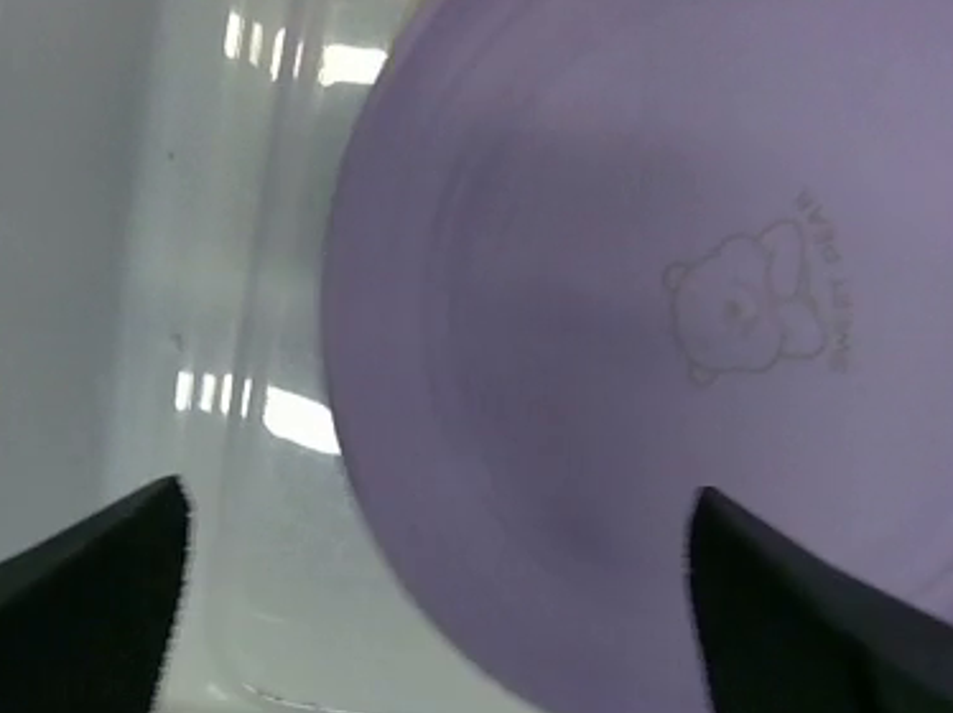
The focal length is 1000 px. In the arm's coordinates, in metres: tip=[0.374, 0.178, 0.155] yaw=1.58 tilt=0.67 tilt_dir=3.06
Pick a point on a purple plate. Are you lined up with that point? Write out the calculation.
Purple plate: pixel (773, 176)
Spot straight below the gripper: (427, 411)
Error right in the image ≈ 0.071 m
Error up in the image ≈ 0.047 m
Image right, in the arm's axes = (cos(yaw), sin(yaw)) = (cos(1.58), sin(1.58)) = (-0.009, 1.000)
Image up, in the arm's axes = (-sin(yaw), cos(yaw)) = (-1.000, -0.009)
Move = error right × image right + error up × image up = 0.071 × (-0.009, 1.000) + 0.047 × (-1.000, -0.009) = (-0.048, 0.071) m
Goal = tip + move = (0.374, 0.178) + (-0.048, 0.071) = (0.326, 0.249) m
Length of the move = √((-0.048)² + 0.071²) = 0.086 m
Lined up (within 0.02 m)? 0.086 ≥ 0.02, so no
